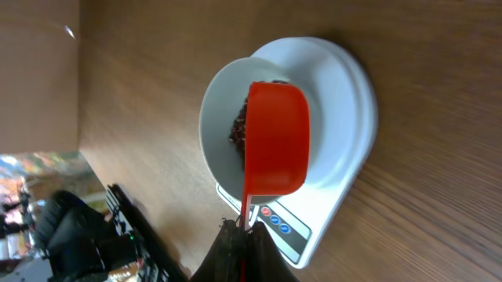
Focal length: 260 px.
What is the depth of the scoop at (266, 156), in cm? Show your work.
Physical size ≈ 2.5 cm
Opposite edges: (245, 155), (307, 158)
Size in pixels = √((307 − 245)² + (158 − 155)²) = 62 px
Depth = focal length × physical size / size in pixels = 260 × 2.5 / 62 = 10.5 cm
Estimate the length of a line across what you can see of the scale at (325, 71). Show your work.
Physical size ≈ 20.8 cm
Opposite edges: (312, 255), (314, 38)
Size in pixels = √((314 − 312)² + (255 − 38)²) = 217 px
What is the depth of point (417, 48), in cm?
19.3
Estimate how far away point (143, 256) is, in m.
0.52
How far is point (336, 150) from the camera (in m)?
0.20
